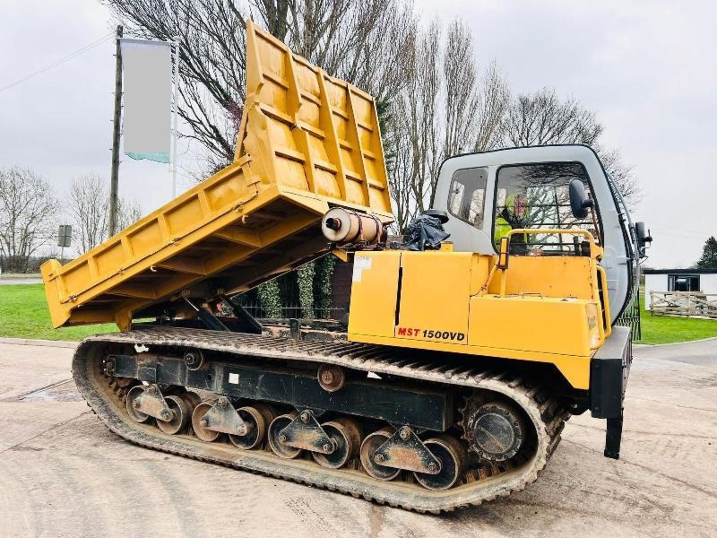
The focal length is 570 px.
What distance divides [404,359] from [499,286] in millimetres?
863

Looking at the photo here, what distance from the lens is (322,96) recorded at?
526 centimetres

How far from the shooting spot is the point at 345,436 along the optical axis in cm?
444

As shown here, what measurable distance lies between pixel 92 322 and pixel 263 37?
3.39m

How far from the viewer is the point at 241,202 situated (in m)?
4.51

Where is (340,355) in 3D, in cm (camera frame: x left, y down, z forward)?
(14, 63, 421)

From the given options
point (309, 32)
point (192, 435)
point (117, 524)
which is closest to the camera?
point (117, 524)

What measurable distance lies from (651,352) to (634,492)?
9834 mm

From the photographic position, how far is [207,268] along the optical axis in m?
5.54

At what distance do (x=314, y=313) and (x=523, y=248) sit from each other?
357 inches

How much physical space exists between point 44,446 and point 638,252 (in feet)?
18.3

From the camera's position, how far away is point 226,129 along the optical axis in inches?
608

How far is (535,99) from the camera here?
28.0 meters

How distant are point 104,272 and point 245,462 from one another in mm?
2224

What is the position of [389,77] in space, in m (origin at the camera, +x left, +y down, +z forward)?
(-0.89, -5.46, 16.39)

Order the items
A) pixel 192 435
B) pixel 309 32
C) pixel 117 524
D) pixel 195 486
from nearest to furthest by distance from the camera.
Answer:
1. pixel 117 524
2. pixel 195 486
3. pixel 192 435
4. pixel 309 32

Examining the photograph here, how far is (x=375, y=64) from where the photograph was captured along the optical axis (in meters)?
16.0

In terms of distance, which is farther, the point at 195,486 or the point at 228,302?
the point at 228,302

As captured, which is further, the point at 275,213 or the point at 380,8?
the point at 380,8

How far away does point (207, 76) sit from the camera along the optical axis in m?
14.9

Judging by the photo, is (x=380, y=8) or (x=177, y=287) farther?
(x=380, y=8)

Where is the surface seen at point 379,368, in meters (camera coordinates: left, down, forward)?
(-0.14, 0.68, 3.90)

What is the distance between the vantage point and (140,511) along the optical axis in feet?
12.7
